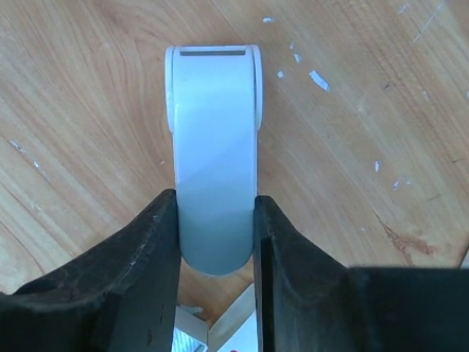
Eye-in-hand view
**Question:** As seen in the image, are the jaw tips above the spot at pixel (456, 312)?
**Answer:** yes

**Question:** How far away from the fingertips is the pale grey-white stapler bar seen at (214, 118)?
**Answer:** 3.9 centimeters

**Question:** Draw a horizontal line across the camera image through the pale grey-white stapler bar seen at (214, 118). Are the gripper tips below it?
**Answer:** yes

